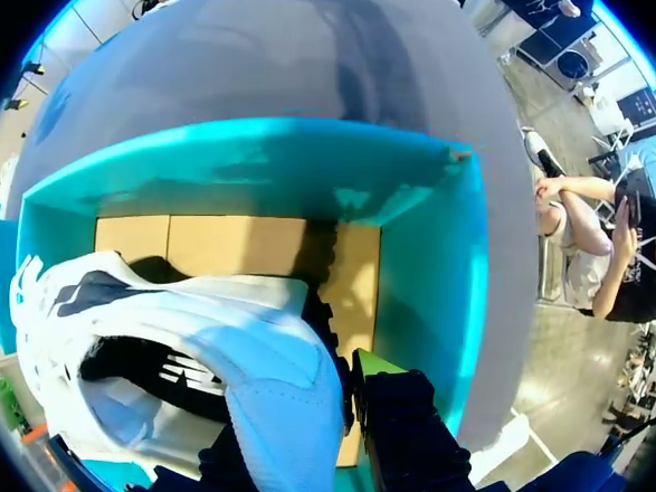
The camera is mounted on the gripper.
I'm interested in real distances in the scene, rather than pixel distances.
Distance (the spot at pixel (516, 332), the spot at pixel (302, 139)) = 32.5cm
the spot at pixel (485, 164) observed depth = 23.2cm
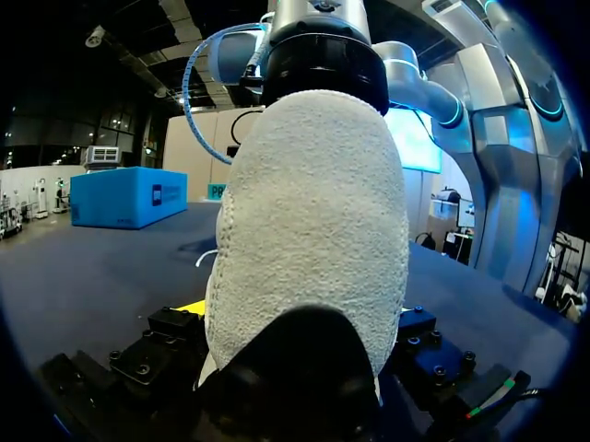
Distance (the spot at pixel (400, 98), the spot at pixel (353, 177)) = 52.2cm
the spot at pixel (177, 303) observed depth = 13.7cm
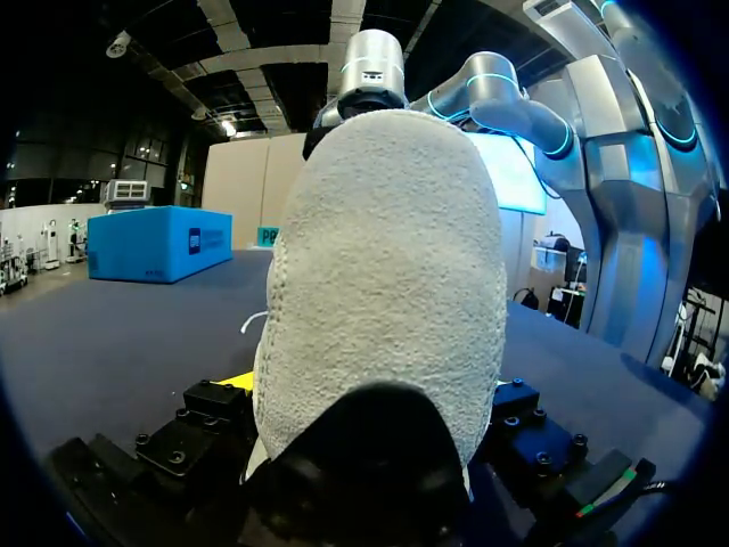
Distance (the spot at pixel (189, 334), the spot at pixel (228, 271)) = 33.5cm
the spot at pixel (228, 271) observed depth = 48.2cm
